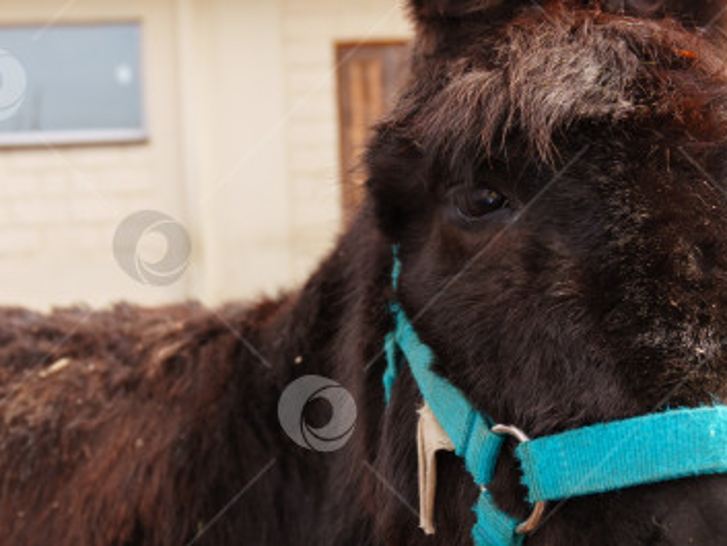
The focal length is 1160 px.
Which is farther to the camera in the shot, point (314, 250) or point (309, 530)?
point (314, 250)

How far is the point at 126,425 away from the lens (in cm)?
239

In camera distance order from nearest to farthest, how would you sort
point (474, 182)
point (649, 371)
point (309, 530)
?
point (649, 371), point (474, 182), point (309, 530)

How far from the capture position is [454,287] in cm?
169

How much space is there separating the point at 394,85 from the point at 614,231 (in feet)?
2.47

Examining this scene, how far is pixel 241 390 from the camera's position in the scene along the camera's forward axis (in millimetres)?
2327

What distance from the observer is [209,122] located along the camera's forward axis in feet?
35.4

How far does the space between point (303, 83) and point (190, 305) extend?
27.1ft

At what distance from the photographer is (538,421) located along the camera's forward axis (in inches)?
58.7

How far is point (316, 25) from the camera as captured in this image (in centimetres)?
1075

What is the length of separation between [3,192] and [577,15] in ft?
32.1

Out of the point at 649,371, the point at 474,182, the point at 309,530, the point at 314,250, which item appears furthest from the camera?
the point at 314,250

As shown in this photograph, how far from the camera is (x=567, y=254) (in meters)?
1.53

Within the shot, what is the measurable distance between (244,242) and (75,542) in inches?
332

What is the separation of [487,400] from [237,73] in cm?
952

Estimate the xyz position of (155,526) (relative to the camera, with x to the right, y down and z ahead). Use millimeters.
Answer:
(-394, 482, 2234)

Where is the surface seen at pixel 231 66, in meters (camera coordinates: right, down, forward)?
(-1.20, -1.89, 10.78)

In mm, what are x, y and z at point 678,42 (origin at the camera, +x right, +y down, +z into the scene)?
(465, -340, 1694)

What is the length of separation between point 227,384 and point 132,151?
879cm

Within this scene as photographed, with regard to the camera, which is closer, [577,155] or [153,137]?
[577,155]

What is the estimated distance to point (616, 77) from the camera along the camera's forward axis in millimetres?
1573

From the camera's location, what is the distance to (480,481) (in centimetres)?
155

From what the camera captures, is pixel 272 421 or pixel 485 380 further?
pixel 272 421
